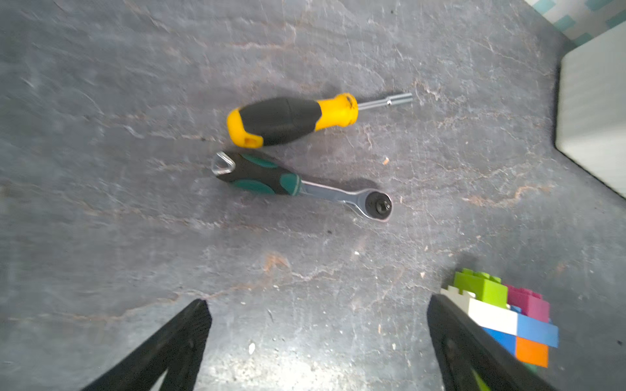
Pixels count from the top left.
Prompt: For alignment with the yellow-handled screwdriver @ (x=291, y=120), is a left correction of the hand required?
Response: yes

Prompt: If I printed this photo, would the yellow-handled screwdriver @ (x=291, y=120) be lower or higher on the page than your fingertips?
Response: higher

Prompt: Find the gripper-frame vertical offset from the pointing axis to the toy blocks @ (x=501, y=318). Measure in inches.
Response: down by 4.3 inches

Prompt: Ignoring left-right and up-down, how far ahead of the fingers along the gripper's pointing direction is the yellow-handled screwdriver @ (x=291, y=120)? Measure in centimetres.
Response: about 10.5 centimetres

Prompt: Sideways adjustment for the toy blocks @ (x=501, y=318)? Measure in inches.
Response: right by 7.0 inches

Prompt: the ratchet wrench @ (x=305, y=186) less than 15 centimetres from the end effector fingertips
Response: yes

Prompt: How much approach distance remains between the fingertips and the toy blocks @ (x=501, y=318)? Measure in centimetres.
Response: about 7.1 centimetres

